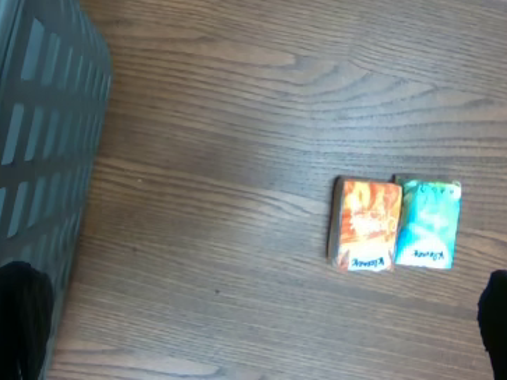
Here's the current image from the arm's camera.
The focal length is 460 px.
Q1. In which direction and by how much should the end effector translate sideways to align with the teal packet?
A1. 5.6in right

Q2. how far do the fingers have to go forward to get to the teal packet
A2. 9.5in

